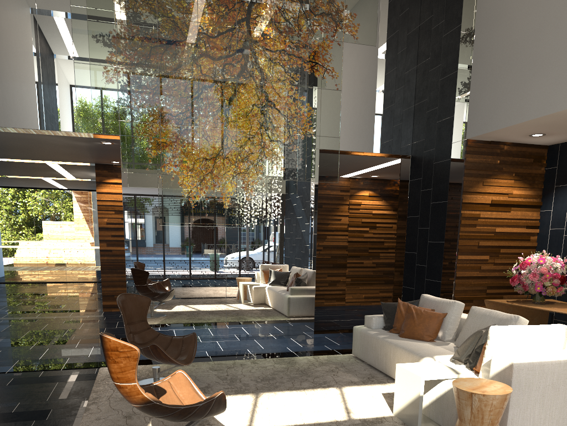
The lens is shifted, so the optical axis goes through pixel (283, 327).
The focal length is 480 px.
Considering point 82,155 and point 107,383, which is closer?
point 107,383

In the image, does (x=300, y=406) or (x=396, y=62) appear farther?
(x=396, y=62)

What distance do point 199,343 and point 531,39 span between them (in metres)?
5.37

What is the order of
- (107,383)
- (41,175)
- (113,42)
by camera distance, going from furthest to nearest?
(41,175) → (113,42) → (107,383)

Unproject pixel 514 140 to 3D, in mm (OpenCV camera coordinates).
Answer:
(2998, -2438, 6207)

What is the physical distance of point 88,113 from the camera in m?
5.37

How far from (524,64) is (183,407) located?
5.19 metres

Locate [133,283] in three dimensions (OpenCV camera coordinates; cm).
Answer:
(-211, -63, 672)

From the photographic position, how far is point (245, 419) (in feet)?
13.2

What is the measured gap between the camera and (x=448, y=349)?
482 cm

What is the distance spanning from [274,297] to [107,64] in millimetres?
3654

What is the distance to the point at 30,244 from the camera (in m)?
14.4

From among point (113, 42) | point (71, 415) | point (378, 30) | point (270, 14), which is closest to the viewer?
point (71, 415)

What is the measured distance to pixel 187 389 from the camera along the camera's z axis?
11.5 feet

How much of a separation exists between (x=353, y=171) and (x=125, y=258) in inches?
197

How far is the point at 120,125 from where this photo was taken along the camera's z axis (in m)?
5.48

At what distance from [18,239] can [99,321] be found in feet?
26.1

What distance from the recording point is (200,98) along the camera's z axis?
5.66m

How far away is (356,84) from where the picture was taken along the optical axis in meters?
7.05

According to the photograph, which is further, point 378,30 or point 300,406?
point 378,30

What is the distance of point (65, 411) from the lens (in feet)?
13.6

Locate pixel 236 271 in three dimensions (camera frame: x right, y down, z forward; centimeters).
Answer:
(-70, -83, 708)

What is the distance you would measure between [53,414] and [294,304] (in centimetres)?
412
